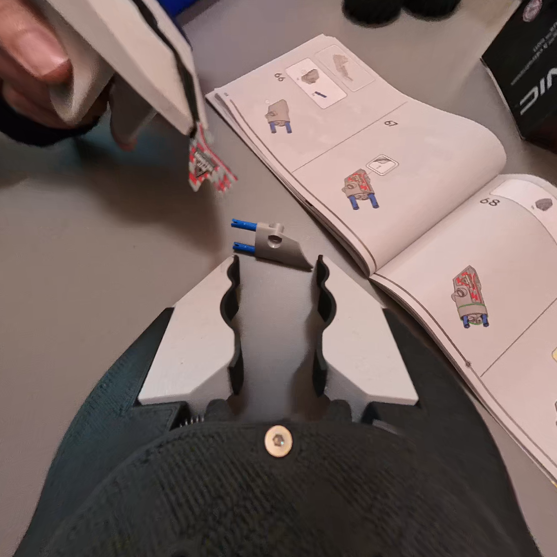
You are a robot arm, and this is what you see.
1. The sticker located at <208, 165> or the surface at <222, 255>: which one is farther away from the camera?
the surface at <222, 255>
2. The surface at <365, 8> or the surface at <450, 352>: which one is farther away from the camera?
the surface at <365, 8>
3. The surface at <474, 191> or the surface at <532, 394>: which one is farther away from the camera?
the surface at <474, 191>
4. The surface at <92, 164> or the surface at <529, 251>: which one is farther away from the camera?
the surface at <92, 164>
